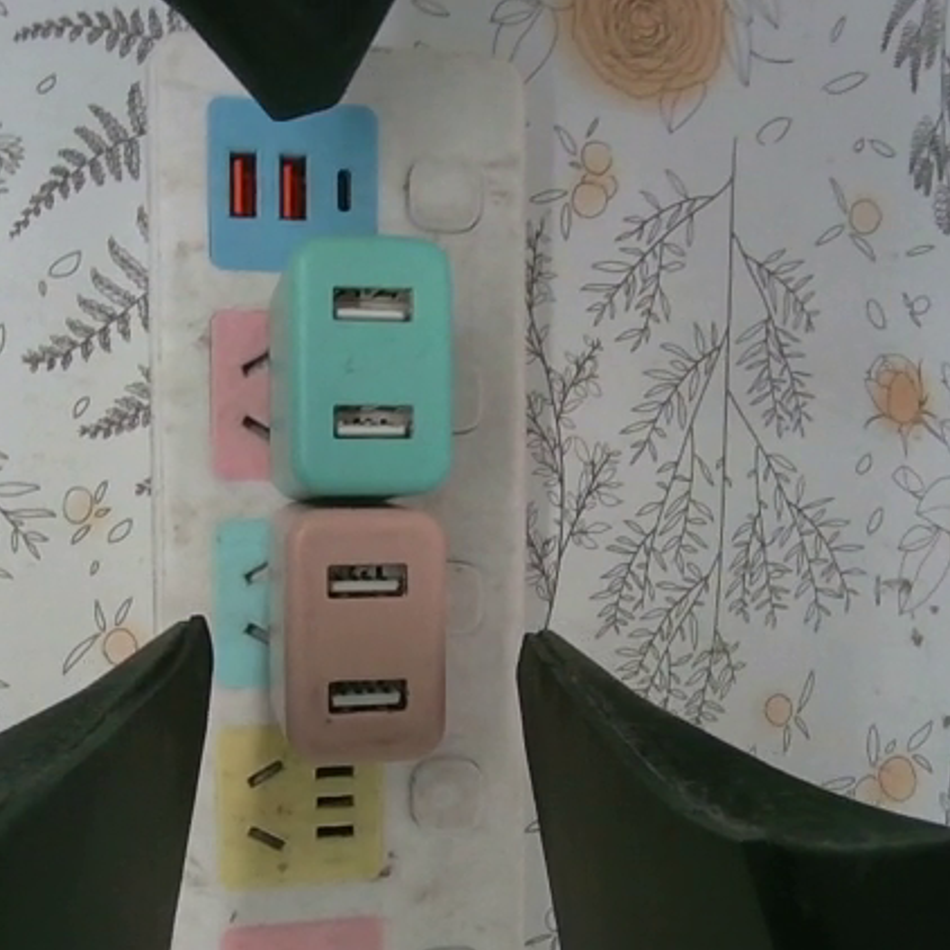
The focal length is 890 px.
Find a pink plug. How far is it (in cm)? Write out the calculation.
Pixel: (363, 629)
Endpoints: (359, 507), (359, 762)
Span in pixels = 762 − 507 = 255 px
Physical span ≈ 4.0 cm
Depth = focal length × physical span ÷ span in pixels = 890 × 4.0 ÷ 255 = 14.0 cm
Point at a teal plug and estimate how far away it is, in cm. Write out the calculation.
Pixel: (368, 368)
Endpoints: (361, 237), (361, 496)
Span in pixels = 496 − 237 = 259 px
Physical span ≈ 4.0 cm
Depth = focal length × physical span ÷ span in pixels = 890 × 4.0 ÷ 259 = 13.7 cm
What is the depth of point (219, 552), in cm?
17.8
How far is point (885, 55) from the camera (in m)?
0.23
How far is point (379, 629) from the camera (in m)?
0.14
